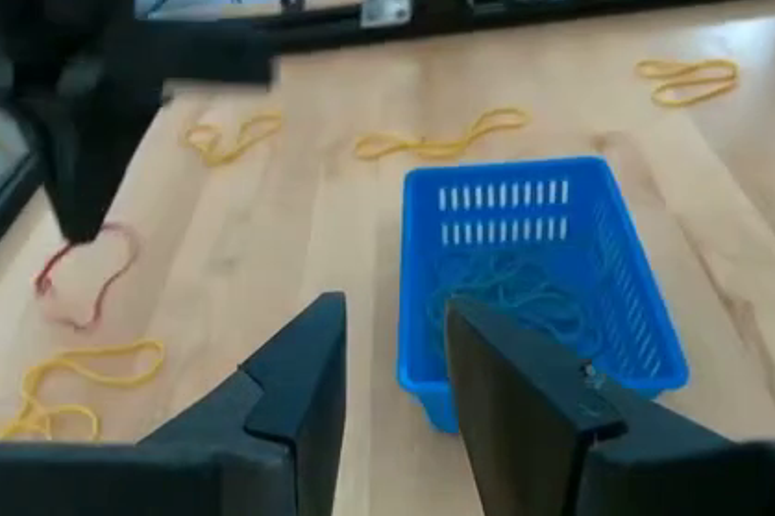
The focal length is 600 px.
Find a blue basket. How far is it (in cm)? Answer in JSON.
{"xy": [518, 233], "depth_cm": 36.1}
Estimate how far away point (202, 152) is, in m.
0.520
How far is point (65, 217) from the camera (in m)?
0.269
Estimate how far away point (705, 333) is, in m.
0.303
